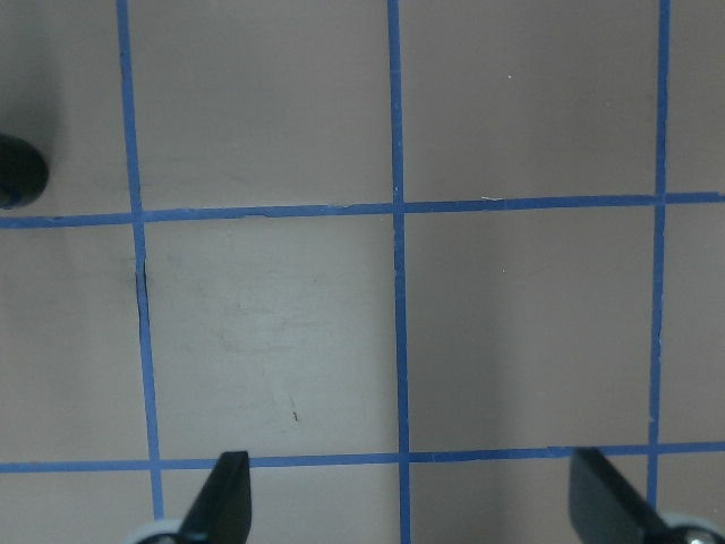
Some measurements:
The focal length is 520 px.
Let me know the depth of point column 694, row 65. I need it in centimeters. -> Estimated at 47 centimeters.
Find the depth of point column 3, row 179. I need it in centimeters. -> Point column 3, row 179 sits about 43 centimeters away.
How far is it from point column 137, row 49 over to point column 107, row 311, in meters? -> roughly 0.24 meters
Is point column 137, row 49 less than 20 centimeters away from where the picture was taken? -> No
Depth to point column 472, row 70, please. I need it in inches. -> It's roughly 18 inches from the lens.
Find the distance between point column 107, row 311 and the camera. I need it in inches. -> Somewhere near 19 inches.
